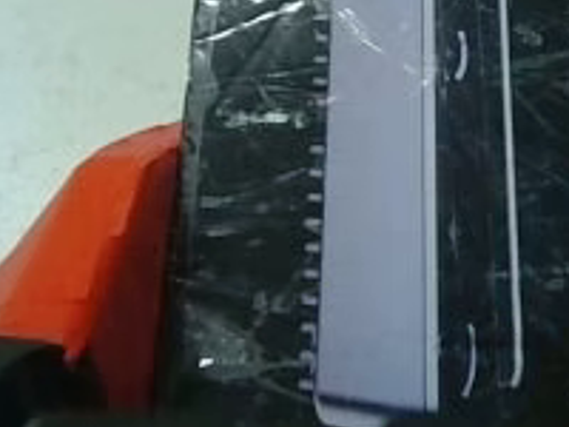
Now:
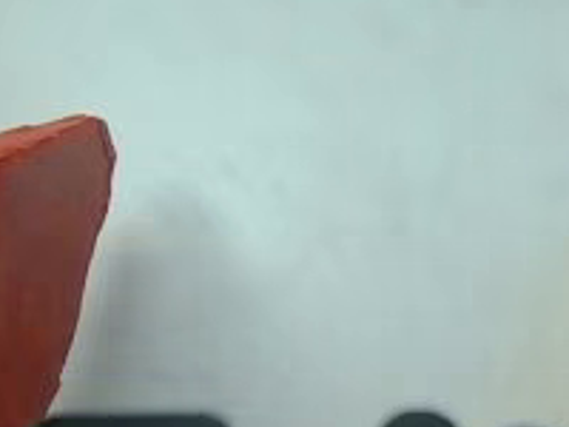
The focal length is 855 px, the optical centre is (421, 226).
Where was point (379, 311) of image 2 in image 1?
out of view
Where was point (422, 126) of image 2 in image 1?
out of view
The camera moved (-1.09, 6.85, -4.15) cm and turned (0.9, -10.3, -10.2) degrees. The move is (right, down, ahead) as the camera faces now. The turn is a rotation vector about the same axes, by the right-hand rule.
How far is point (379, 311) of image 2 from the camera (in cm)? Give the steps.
Match in image 1: out of view, so can't triangulate
Depth by eye ≈ 12.5 cm
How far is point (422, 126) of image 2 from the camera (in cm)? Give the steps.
Match in image 1: out of view, so can't triangulate
Depth by eye ≈ 14.4 cm
